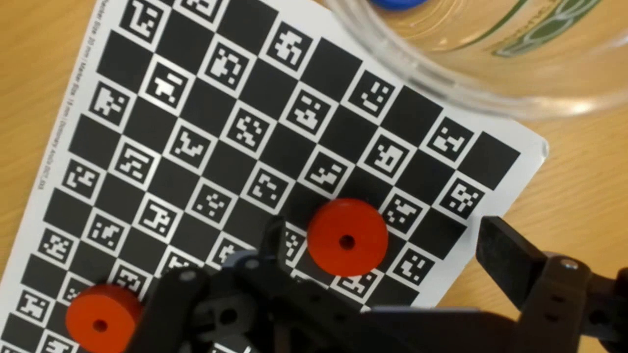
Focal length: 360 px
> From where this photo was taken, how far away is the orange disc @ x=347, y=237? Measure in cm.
16.7 centimetres
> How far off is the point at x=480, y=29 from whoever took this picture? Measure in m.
0.159 metres
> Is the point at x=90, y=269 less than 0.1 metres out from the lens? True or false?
False
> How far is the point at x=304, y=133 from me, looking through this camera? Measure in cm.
16.0 centimetres
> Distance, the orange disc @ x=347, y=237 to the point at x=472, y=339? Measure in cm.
8.5 centimetres
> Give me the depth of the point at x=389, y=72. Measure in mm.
152 millimetres
